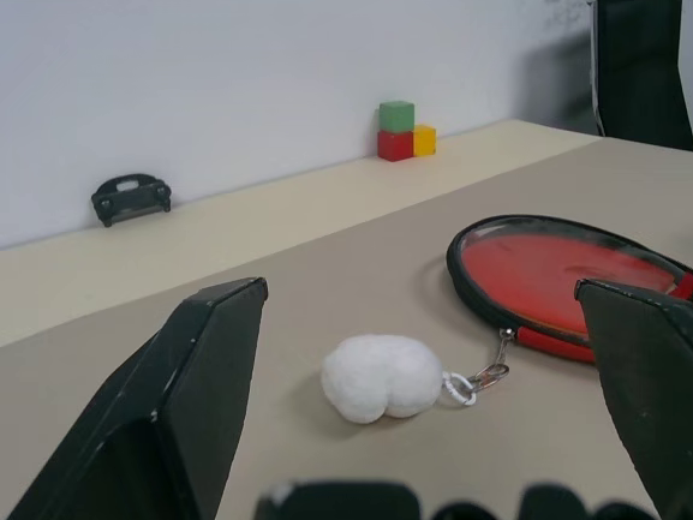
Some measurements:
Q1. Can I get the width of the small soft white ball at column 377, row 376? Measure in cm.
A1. 4.3 centimetres.

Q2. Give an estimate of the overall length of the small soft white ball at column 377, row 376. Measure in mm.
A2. 65 millimetres.

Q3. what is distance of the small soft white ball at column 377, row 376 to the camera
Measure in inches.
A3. 9.7 inches.

